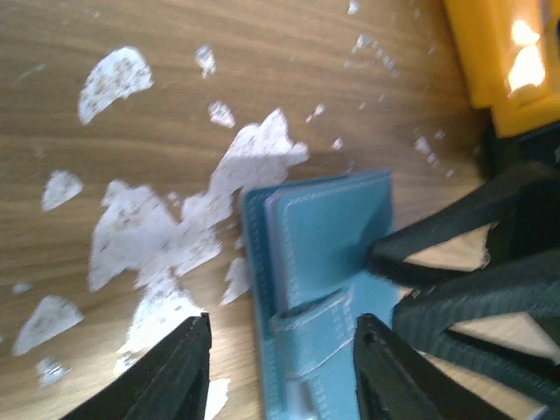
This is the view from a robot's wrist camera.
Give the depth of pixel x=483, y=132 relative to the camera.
23.7 cm
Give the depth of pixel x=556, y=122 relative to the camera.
18.7 cm
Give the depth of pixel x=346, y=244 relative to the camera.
13.8 cm
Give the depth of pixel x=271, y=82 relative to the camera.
13.5 cm
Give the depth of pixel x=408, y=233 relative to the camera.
13.8 cm
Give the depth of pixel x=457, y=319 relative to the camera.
10.1 cm
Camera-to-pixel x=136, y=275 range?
11.1 cm
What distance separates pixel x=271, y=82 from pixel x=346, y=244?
7.1 cm
